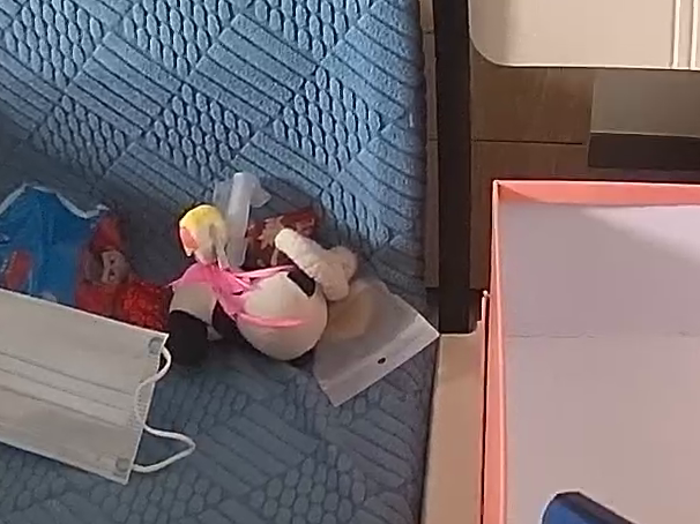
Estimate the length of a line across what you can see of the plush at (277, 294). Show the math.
Physical span ≈ 10.6 cm
Opposite edges: (174, 283), (333, 301)
Span in the image = √((333 − 174)² + (301 − 283)²) = 160 px
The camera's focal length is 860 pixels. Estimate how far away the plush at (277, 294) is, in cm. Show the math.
Depth = focal length × physical span ÷ span in the image = 860 × 10.6 ÷ 160 = 57.0 cm
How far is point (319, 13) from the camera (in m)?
0.508
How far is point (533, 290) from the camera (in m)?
0.541
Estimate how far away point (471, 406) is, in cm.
52.4
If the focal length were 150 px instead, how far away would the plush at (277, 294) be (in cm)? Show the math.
Depth = focal length × physical span ÷ span in the image = 150 × 10.6 ÷ 160 = 9.9 cm
